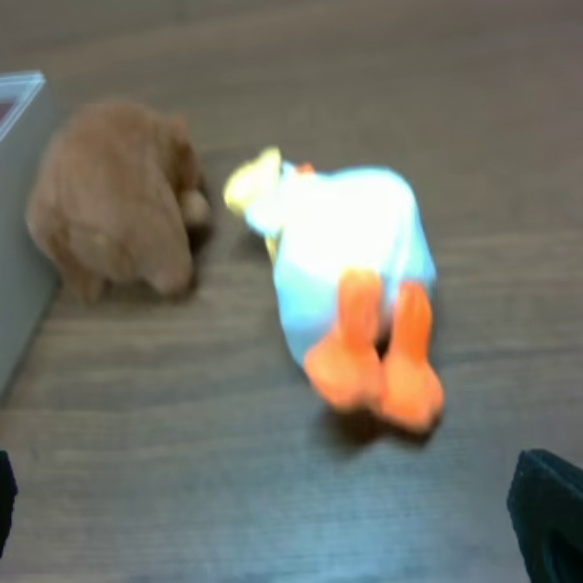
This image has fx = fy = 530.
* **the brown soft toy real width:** 0.097 m
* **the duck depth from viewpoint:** 0.219 m
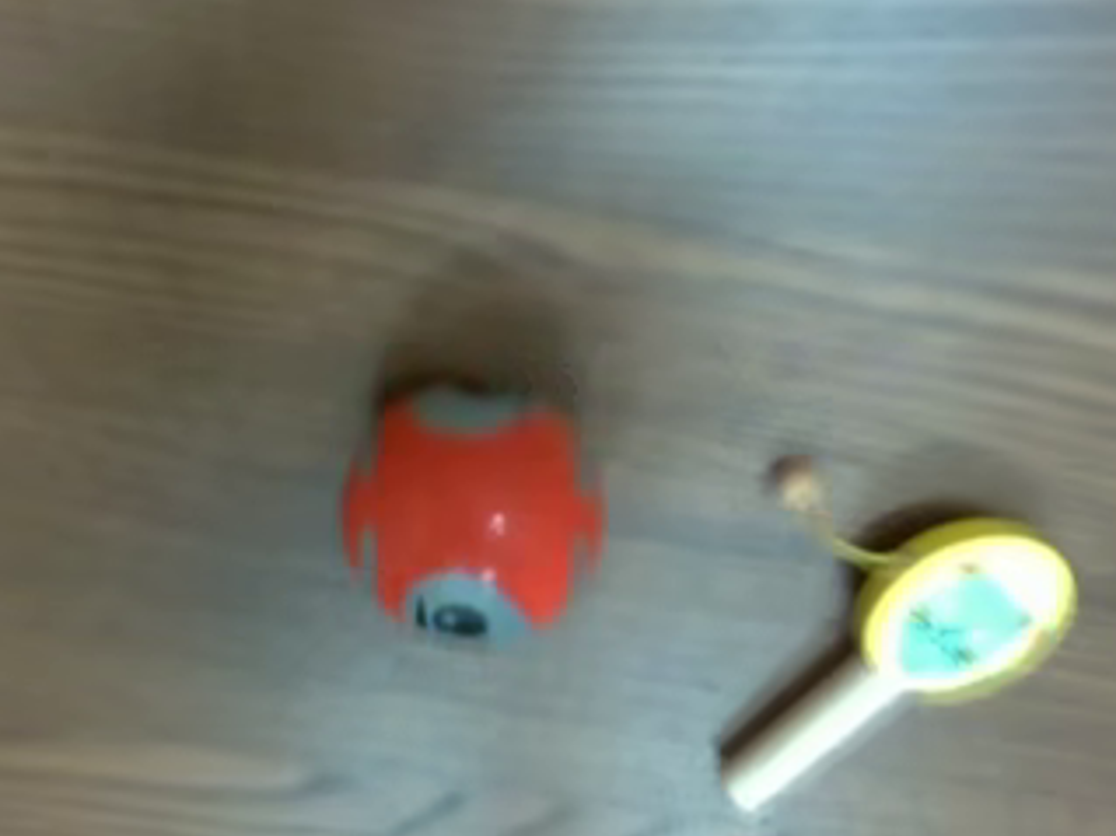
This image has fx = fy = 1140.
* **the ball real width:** 0.054 m
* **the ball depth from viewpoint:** 0.227 m
